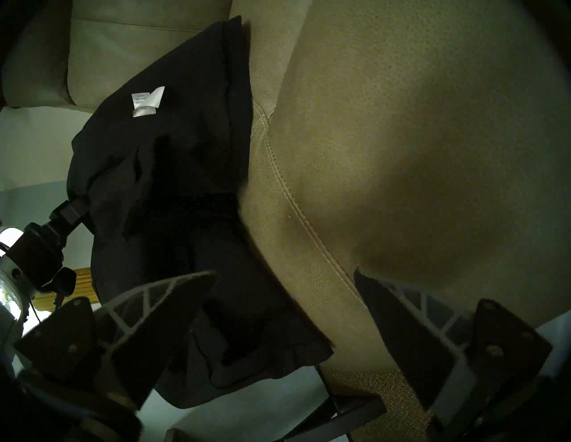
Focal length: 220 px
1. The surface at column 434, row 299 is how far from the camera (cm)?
Roughly 7.0cm.
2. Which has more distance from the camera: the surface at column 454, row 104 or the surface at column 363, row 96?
The surface at column 363, row 96 is farther.
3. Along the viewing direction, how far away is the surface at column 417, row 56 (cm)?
That's 7.2cm.
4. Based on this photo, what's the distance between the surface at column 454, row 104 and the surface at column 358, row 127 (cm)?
About 4.5cm, straight-line.
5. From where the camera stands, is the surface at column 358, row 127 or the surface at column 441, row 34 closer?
The surface at column 441, row 34 is in front.
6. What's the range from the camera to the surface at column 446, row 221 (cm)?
8.6cm or so.
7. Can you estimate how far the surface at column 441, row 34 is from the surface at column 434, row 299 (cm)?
Looks like 9.7cm.
